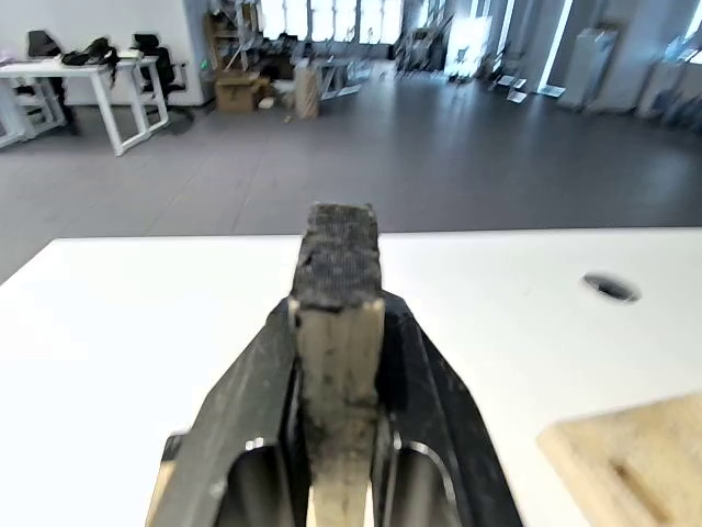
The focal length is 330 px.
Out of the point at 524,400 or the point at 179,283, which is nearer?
the point at 524,400

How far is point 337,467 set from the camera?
2.88 inches

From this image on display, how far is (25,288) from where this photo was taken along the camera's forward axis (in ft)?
1.175

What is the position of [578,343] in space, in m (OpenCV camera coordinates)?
(0.219, 0.059, 0.323)

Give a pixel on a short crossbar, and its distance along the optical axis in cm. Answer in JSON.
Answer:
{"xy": [337, 328], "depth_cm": 5.6}

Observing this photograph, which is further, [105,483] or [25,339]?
[25,339]

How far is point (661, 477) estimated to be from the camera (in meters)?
0.199

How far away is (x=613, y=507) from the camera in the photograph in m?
0.187

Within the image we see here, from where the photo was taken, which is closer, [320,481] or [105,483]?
[320,481]

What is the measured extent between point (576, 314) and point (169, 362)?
40.5 centimetres

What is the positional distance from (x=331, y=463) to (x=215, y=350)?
0.847 feet

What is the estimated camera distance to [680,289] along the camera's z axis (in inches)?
15.78

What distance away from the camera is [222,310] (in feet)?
1.125

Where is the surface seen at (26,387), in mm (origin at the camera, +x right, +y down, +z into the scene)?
(-261, 84, 263)

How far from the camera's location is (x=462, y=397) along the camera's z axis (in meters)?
0.060

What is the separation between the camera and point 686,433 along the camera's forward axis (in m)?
0.222

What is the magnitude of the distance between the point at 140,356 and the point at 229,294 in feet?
0.331
